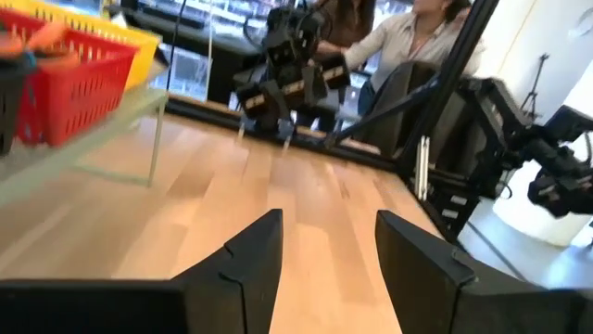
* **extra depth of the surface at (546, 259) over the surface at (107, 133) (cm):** 240.5
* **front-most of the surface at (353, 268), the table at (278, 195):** surface at (353, 268)
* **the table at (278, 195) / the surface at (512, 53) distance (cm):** 362.2
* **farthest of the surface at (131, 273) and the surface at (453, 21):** surface at (453, 21)
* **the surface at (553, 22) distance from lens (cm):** 289.6
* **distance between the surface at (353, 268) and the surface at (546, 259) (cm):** 318.2
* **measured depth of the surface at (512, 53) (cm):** 306.1
